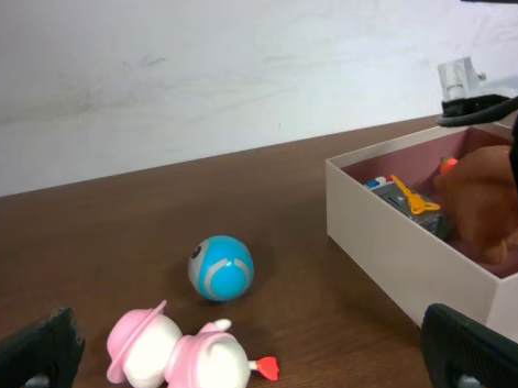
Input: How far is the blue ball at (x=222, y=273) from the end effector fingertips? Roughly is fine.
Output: 21 centimeters, roughly.
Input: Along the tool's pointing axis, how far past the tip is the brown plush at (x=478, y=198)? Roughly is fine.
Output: 21 centimeters ahead.
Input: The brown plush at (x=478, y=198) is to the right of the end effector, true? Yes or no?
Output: yes
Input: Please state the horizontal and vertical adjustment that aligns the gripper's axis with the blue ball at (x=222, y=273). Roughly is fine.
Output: Aligning the claw with the blue ball at (x=222, y=273) in the end effector's frame takes 3 centimeters to the left and 12 centimeters down.
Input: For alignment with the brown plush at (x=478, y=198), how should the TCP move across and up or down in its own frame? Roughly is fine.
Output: Go 20 centimeters to the right and 7 centimeters down.
